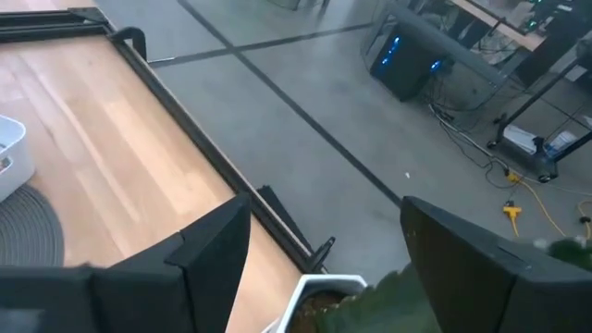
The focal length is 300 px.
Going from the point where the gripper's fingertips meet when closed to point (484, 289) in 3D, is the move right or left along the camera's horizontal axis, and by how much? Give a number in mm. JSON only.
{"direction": "right", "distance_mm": 31}

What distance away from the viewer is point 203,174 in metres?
0.541

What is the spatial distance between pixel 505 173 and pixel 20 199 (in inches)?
123.83

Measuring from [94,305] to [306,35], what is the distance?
10.716 feet

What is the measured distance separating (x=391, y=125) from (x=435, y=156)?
431 mm

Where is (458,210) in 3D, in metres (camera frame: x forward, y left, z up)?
(2.089, -1.144, -0.321)

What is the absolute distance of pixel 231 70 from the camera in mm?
2241

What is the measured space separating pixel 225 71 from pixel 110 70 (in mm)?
1660

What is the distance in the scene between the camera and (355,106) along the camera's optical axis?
2.491m

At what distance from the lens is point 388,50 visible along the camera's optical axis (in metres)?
2.819

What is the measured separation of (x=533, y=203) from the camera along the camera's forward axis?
2.469 meters

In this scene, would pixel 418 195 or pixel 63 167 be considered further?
pixel 418 195

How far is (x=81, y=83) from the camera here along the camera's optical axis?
580 millimetres

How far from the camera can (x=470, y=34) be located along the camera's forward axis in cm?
254.9

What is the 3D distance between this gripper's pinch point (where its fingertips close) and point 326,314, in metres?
0.233

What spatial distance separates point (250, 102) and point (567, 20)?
2674 millimetres

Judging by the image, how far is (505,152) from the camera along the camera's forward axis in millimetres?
2829

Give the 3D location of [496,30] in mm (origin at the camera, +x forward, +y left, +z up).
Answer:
(2387, -1620, 1081)

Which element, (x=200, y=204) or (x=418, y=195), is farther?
(x=418, y=195)

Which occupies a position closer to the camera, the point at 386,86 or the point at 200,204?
the point at 200,204

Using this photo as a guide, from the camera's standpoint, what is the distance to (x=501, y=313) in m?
0.060

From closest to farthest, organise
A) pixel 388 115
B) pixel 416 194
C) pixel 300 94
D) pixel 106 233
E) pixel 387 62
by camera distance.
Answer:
pixel 106 233, pixel 416 194, pixel 300 94, pixel 388 115, pixel 387 62

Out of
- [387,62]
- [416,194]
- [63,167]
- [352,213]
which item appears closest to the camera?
[63,167]

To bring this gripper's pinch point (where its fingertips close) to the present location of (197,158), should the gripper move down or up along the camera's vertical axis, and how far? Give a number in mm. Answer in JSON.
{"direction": "up", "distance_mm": 30}

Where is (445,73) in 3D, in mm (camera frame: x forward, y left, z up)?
(3114, -1570, 958)

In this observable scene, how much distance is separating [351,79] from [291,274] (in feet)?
8.316

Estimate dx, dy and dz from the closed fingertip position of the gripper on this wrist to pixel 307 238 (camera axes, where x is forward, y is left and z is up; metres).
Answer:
(1.429, -0.050, -0.359)
